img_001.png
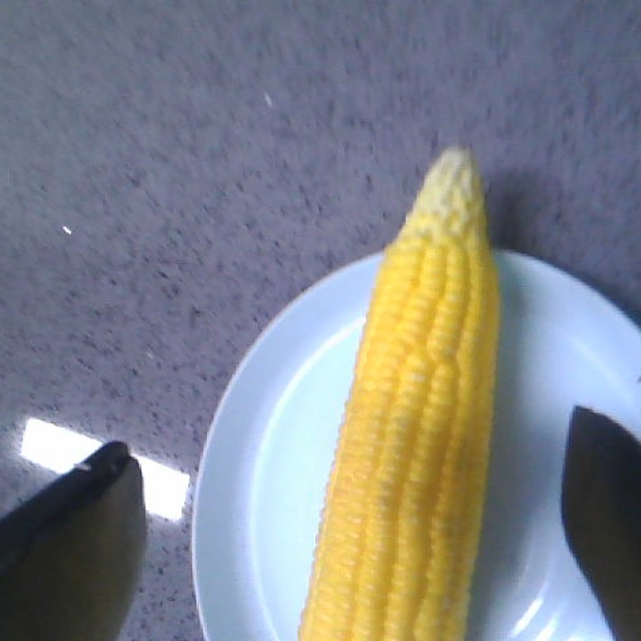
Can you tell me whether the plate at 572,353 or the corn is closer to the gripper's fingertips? The corn
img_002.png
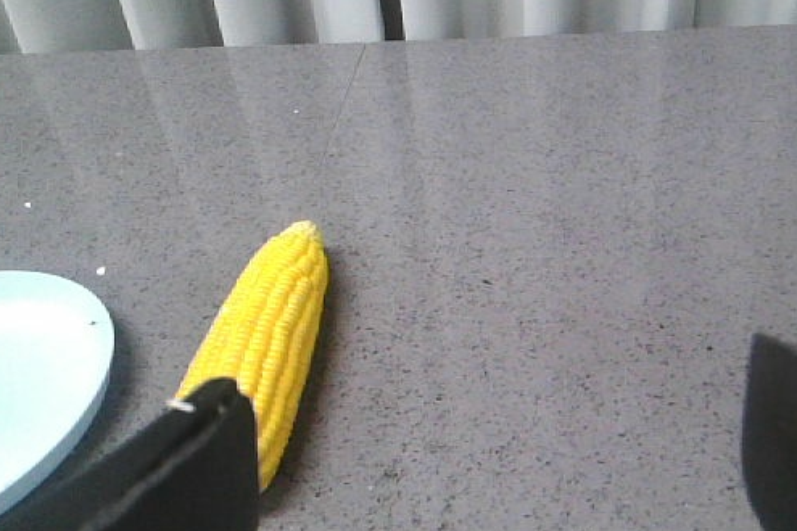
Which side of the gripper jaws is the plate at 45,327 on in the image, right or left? Left
